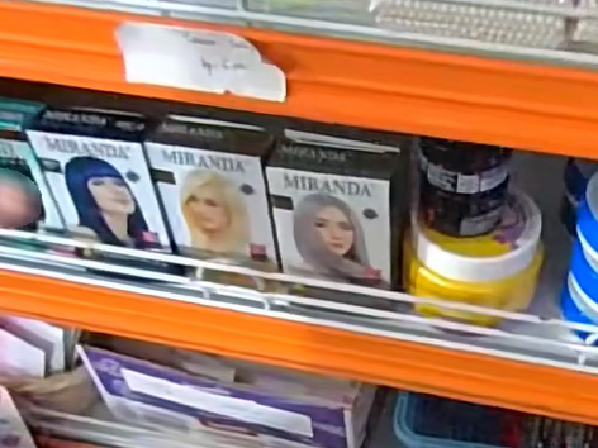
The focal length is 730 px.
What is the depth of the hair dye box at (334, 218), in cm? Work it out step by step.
Edges: (334, 135), (334, 282)
Actual size ~ 8.4 cm
Size in pixels = 282 - 135 = 147 px
Distance = focal length * actual size / size in pixels = 730 * 8.4 / 147 = 41.7 cm
